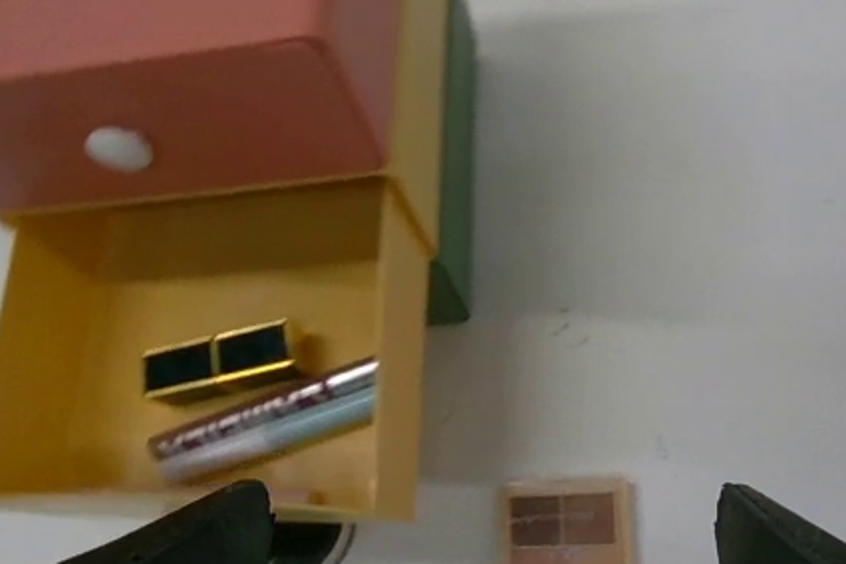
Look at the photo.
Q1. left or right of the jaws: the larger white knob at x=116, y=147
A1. left

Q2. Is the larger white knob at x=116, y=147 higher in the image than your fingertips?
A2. yes

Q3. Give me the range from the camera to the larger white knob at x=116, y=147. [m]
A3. approximately 0.284 m

